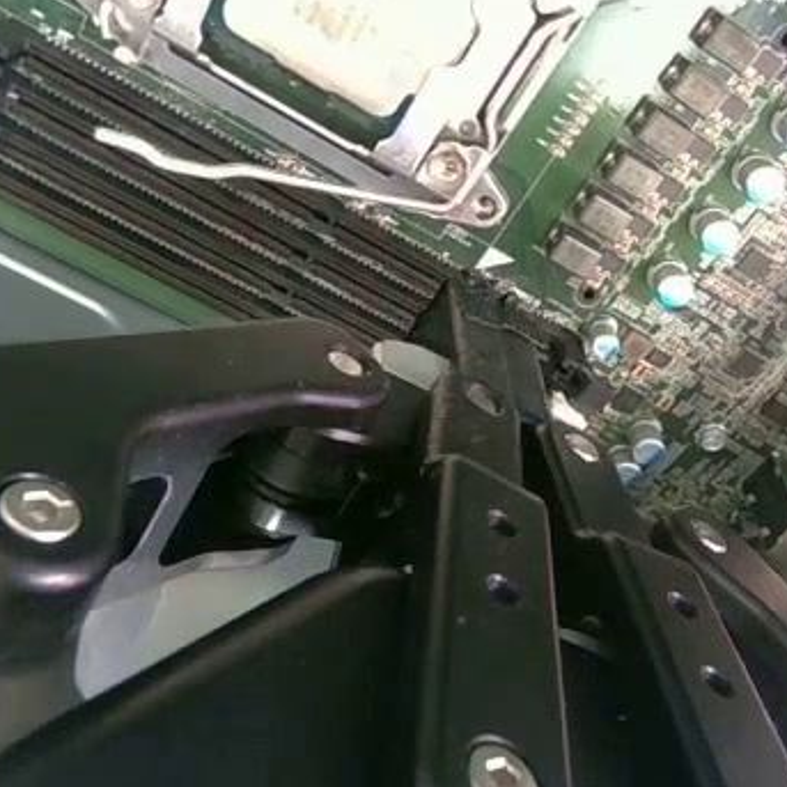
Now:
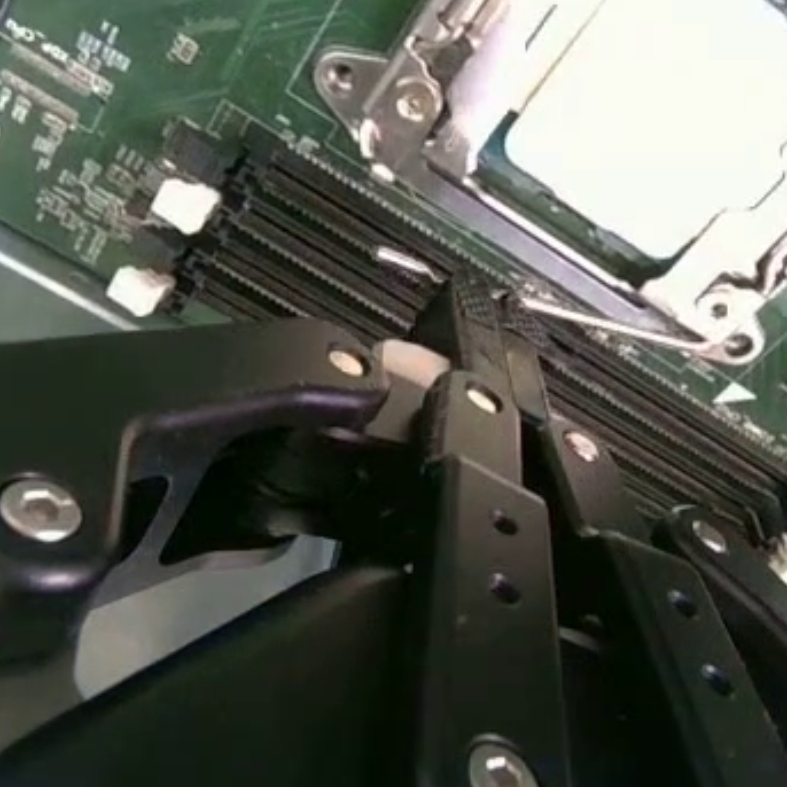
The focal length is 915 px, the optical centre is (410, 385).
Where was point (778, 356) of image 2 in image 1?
[526, 217]
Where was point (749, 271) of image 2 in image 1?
[470, 128]
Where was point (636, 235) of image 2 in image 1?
[359, 97]
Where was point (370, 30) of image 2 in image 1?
out of view
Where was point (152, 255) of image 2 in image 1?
out of view
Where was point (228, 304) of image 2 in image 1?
[14, 194]
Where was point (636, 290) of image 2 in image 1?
[371, 152]
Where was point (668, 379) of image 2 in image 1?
[430, 247]
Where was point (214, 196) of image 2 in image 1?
out of view
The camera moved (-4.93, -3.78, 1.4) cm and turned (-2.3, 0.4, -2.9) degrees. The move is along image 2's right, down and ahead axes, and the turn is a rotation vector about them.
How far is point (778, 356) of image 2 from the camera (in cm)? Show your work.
In image 1: (526, 217)
Lens distortion: small
Corrected for the turn = (526, 217) rotated by (2.3, -0.4, 2.9) degrees = (530, 185)
Shift in x = 530 − 778 = -248 px
Pixels from centre = 530 − 410 = 120 px
Depth = (focal length × move right − pixels from centre × move ahead) ÷ shift = (915 × (-4.93) − 120 × 1.4) ÷ (-248) = (-4510.95 − 168) ÷ (-248) = -4678.95 ÷ (-248) = 18.9 cm
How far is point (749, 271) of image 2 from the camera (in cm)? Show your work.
In image 1: (470, 128)
Lens distortion: small
Corrected for the turn = (470, 128) rotated by (2.3, -0.4, 2.9) degrees = (478, 91)
Shift in x = 478 − 749 = -271 px
Pixels from centre = 478 − 410 = 68 px
Depth = (focal length × move right − pixels from centre × move ahead) ÷ shift = (915 × (-4.93) − 68 × 1.4) ÷ (-271) = (-4510.95 − 95.2) ÷ (-271) = -4606.15 ÷ (-271) = 17.0 cm
